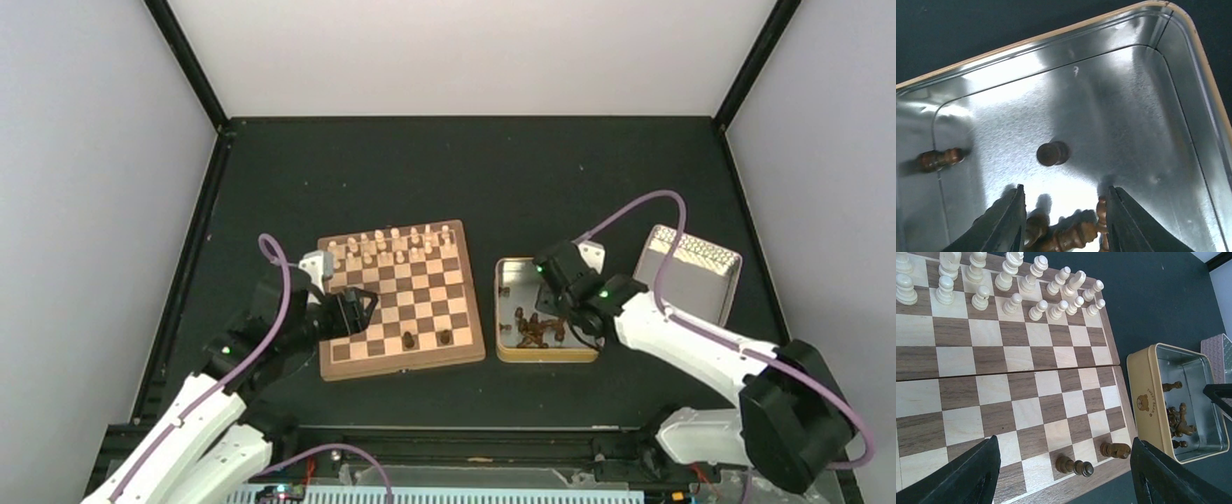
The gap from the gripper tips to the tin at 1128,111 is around 8.7 centimeters.
